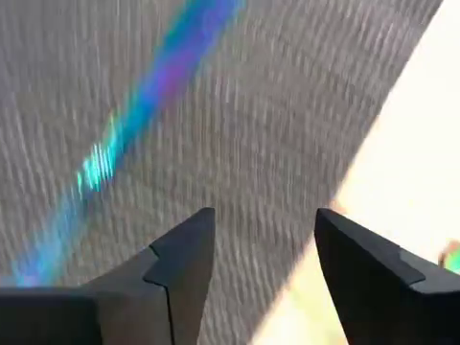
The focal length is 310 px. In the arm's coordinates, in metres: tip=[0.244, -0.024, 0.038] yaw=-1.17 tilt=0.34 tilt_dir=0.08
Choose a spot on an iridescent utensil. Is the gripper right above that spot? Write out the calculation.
Iridescent utensil: at (126, 139)
Where the gripper would land: (256, 205)
Error right in the picture: about -0.063 m
Error up in the picture: about 0.033 m
Picture right, in the arm's axes = (cos(yaw), sin(yaw)) = (cos(-1.17), sin(-1.17)) = (0.390, -0.921)
Picture up, in the arm's axes = (-sin(yaw), cos(yaw)) = (0.921, 0.390)
Move = error right * picture right + error up * picture up = -0.063 * (0.390, -0.921) + 0.033 * (0.921, 0.390) = (0.006, 0.071) m
New position = tip + move = (0.244, -0.024) + (0.006, 0.071) = (0.250, 0.047) m
Length of the move = sqrt(0.006^2 + 0.071^2) = 0.071 m
Lined up (within 0.02 m)? 0.071 >= 0.02, so no
